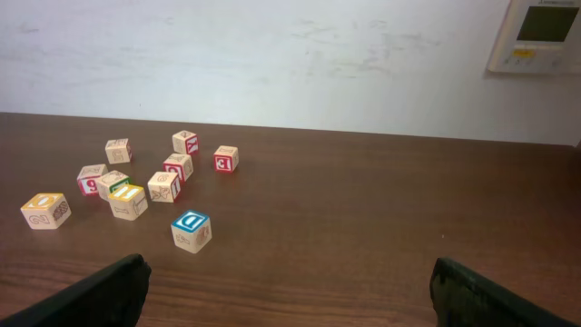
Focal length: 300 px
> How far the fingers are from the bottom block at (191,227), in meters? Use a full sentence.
The distance separating the bottom block at (191,227) from the fingertips is 0.242 meters.
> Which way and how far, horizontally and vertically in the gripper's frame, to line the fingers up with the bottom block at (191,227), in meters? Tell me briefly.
It's 0.104 meters to the left and 0.121 meters down.
